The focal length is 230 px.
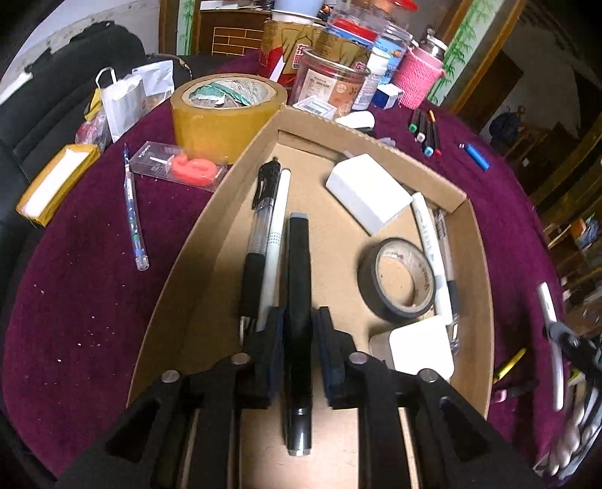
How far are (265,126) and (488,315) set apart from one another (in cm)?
22.4

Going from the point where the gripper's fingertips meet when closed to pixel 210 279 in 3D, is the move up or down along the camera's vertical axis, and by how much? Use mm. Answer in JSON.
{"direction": "up", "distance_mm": 19}

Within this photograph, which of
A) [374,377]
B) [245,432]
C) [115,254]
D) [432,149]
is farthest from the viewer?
[432,149]

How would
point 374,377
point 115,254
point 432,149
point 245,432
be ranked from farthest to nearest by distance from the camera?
point 432,149 → point 115,254 → point 245,432 → point 374,377

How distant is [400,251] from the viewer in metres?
0.16

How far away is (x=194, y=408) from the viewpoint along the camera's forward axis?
0.07m

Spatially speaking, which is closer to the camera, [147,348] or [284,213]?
[147,348]

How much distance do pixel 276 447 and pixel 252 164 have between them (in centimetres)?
18.5

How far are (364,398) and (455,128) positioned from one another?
0.69 meters

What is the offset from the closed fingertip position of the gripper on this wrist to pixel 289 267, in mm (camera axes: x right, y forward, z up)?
(-6, 2, 27)

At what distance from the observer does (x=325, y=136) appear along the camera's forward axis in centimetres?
18.3

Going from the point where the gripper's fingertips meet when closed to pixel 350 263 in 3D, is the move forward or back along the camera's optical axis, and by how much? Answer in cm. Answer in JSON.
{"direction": "forward", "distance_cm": 2.5}

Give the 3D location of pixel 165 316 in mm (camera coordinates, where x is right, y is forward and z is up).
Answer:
(-62, 91, -29)

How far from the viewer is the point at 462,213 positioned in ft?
0.63

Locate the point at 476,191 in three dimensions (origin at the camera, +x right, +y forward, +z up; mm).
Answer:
(307, 303, 106)

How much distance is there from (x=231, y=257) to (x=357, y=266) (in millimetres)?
84

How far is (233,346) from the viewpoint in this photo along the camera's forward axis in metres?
0.12

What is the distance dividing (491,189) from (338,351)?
1.601ft

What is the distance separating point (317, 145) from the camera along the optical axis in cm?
19.2

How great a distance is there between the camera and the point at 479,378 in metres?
0.11

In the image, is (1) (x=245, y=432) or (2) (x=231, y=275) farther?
(2) (x=231, y=275)

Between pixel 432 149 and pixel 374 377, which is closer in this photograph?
pixel 374 377

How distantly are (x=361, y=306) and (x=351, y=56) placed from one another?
24.5 centimetres

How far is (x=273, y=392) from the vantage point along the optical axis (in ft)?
0.23

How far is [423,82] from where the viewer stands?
32.2 centimetres

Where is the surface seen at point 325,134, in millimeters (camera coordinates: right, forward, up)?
(22, 182, 103)

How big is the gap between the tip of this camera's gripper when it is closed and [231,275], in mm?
46
